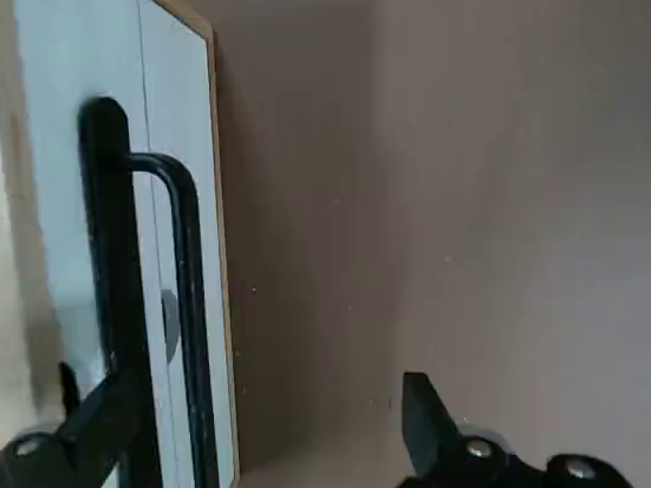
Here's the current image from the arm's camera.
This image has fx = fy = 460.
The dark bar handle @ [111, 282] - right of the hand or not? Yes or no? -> no
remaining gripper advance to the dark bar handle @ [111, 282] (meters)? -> About 0.006 meters, forward only.
